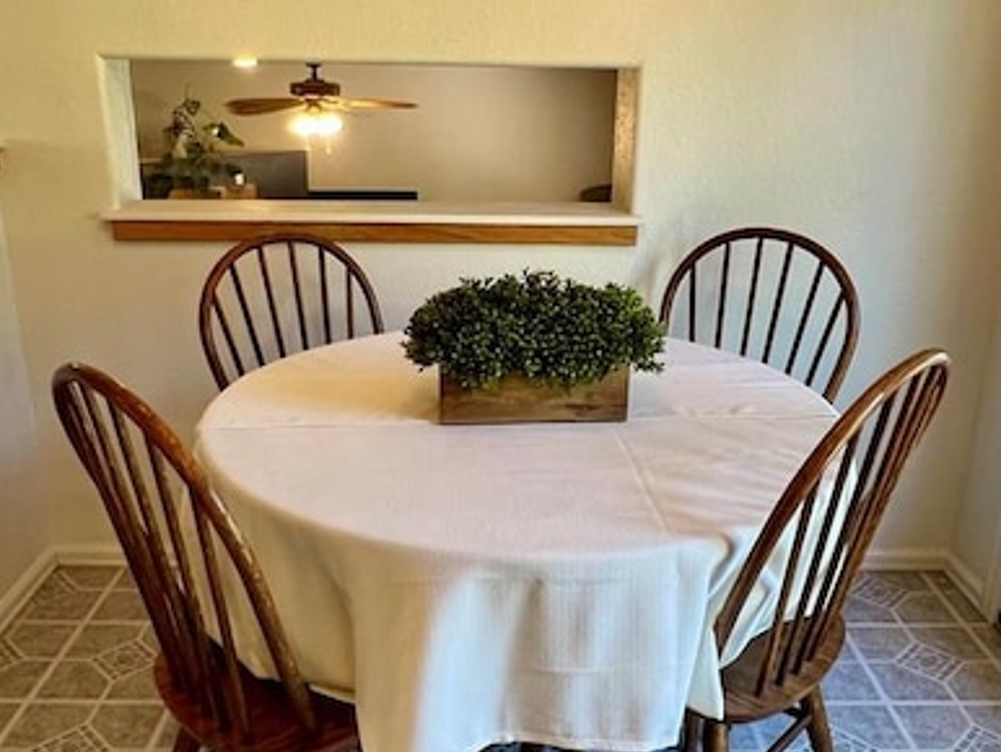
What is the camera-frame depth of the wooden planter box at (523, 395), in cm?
157.5
